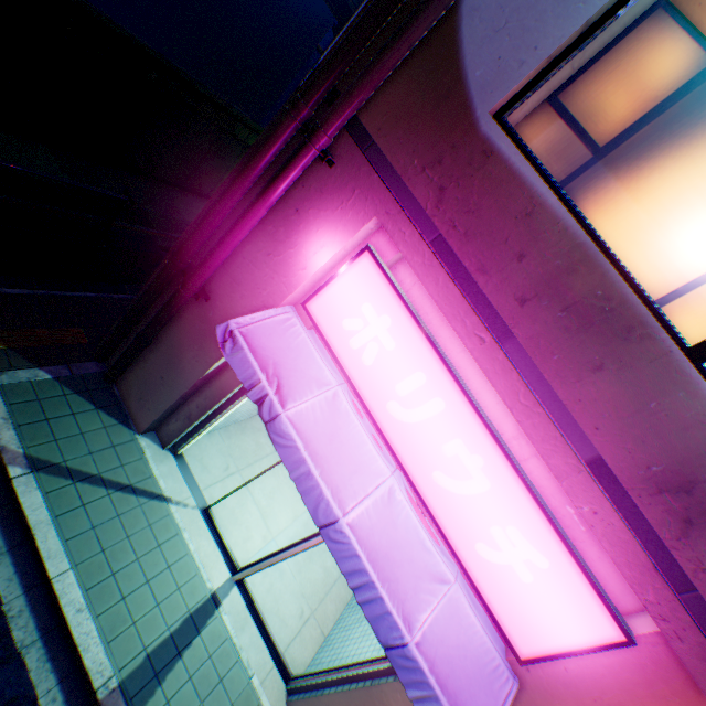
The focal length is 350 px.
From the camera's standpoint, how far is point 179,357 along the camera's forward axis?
5.45 meters

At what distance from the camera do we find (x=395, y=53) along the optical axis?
3234mm

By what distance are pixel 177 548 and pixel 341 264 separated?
5.08 metres

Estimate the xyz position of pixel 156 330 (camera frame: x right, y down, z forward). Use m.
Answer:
(-2.86, -0.33, 5.13)

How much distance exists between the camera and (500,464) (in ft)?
11.7

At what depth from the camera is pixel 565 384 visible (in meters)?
3.18

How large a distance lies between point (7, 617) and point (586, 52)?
8470 mm

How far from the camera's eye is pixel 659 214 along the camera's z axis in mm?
3262

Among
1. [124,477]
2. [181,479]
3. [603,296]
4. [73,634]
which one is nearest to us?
[603,296]

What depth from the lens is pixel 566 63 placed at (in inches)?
128

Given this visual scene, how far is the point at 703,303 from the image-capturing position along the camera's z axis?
10.5 feet

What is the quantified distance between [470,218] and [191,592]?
6419 mm

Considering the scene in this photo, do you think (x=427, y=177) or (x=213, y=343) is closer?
(x=427, y=177)

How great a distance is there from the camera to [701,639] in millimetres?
2918

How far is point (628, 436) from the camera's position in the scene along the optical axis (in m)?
3.01

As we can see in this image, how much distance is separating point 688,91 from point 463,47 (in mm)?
1998

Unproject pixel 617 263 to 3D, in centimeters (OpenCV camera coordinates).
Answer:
(226, -77, 302)

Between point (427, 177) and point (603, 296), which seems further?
point (427, 177)

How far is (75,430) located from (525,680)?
266 inches

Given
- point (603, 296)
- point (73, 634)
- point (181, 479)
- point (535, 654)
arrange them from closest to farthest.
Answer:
point (603, 296)
point (535, 654)
point (73, 634)
point (181, 479)

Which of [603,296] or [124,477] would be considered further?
[124,477]

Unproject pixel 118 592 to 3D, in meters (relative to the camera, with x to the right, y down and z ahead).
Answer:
(-3.14, 3.22, 4.73)

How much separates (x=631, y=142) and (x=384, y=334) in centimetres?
294
